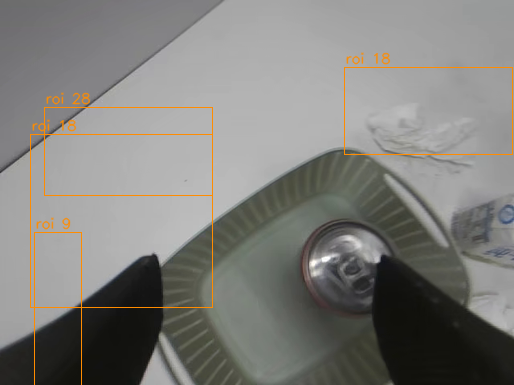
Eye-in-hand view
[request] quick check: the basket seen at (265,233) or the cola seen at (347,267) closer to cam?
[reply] cola
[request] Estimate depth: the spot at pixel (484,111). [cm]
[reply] 40.1
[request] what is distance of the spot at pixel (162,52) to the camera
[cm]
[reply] 42.1
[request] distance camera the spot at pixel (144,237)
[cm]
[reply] 36.5
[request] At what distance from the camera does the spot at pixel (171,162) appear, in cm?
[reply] 38.8
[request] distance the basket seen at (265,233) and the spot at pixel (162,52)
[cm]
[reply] 22.2
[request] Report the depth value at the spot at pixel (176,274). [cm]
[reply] 32.3
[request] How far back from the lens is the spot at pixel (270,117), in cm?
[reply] 40.3
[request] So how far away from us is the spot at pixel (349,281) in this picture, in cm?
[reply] 28.0
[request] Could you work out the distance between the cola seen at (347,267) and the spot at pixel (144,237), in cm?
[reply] 18.8
